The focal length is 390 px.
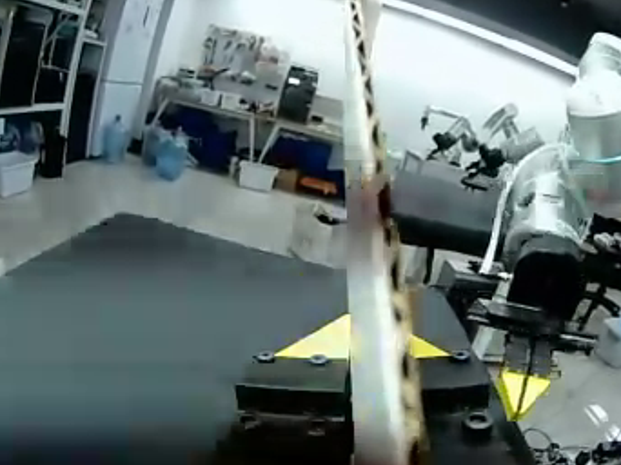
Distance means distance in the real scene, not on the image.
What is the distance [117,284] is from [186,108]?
4.263 metres

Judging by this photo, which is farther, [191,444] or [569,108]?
[569,108]

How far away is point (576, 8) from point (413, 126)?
2861 mm

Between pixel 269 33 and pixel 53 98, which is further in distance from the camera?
pixel 269 33

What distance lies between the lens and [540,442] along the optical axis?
4.014 ft

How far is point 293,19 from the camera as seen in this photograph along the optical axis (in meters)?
4.442

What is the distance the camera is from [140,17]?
3.460 metres

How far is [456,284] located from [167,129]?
11.894 feet

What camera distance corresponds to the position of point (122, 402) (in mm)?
311

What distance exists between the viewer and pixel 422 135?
4701 mm

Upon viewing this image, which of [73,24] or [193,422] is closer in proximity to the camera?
[193,422]

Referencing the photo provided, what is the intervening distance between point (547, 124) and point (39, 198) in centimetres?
602.4

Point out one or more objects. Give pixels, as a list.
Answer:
- cardboard [369,207]

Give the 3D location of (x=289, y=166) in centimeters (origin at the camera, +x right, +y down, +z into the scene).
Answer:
(-25.2, -77.7, 447.9)

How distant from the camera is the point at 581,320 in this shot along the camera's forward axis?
2016 mm

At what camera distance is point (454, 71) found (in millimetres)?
4480

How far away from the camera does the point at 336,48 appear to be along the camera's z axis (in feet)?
14.761

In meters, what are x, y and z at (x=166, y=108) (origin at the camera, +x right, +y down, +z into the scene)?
(-1.799, -1.444, 4.274)
